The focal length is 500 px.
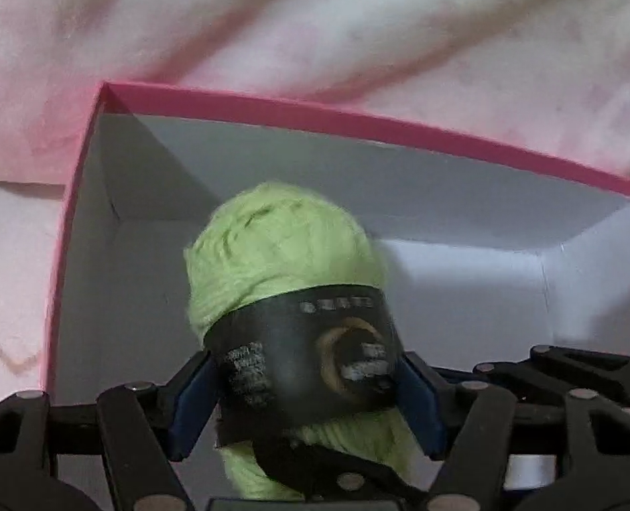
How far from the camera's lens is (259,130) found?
0.181m

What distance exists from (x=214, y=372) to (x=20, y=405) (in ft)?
0.200

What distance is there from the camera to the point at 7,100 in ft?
0.485

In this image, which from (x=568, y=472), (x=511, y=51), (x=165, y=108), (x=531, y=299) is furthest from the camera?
(x=531, y=299)

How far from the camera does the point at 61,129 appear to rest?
16.8 cm

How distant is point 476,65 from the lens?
0.201 metres

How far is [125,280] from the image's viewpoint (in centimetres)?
22.9

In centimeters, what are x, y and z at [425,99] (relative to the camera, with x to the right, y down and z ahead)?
(4.9, -6.9, 21.2)

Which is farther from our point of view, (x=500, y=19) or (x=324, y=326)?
(x=500, y=19)

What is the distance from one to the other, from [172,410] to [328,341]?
5.2cm

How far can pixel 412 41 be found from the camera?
7.13 inches

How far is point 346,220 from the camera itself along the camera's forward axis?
0.167 meters

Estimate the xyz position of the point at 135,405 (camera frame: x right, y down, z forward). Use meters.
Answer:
(-0.036, 0.031, 0.095)

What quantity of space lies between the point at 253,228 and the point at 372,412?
0.068m

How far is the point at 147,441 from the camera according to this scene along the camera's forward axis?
0.079m

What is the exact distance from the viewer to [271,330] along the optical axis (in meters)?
0.142

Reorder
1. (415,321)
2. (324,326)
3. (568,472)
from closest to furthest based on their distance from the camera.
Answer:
1. (568,472)
2. (324,326)
3. (415,321)

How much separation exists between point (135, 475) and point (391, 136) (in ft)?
0.516

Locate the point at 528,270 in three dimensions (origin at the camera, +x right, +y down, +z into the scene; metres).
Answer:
(0.145, 0.011, 0.320)

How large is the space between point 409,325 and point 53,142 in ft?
0.671

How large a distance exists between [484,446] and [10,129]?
0.183m

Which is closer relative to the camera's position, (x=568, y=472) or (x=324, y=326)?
(x=568, y=472)

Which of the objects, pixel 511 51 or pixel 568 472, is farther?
pixel 511 51
